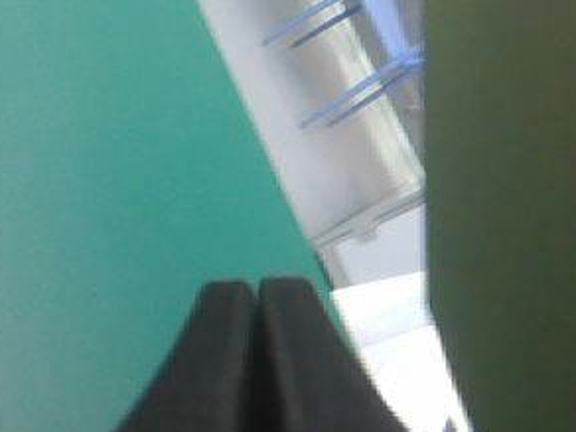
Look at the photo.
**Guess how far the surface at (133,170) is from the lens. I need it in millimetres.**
It's 675 millimetres away.

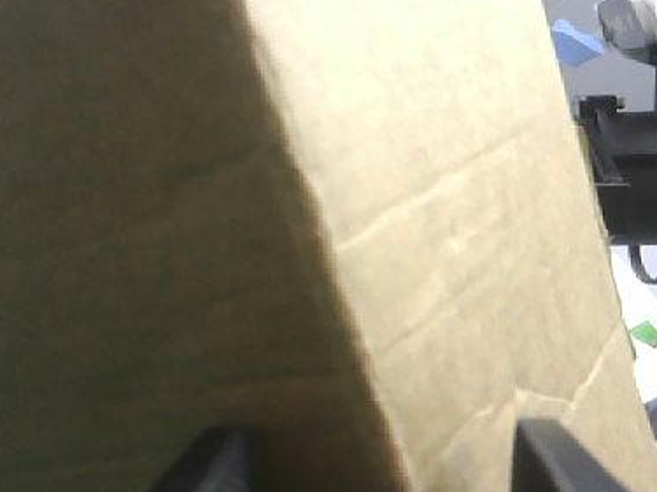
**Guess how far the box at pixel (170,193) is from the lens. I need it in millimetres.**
It's 109 millimetres away.

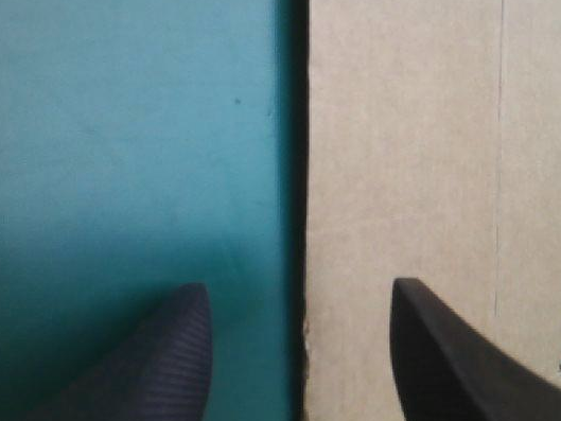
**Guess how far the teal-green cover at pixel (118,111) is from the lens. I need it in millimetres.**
It's 109 millimetres away.

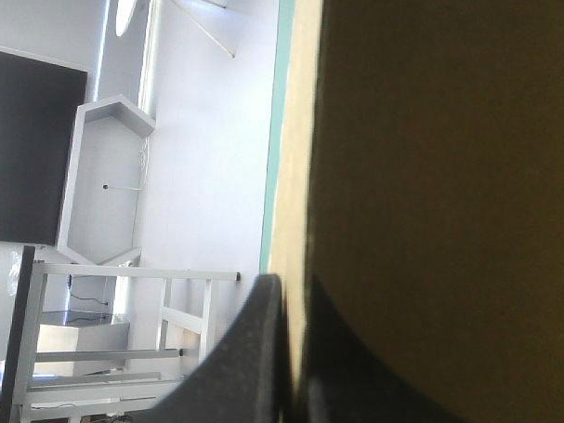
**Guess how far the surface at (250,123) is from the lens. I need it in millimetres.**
It's 2848 millimetres away.

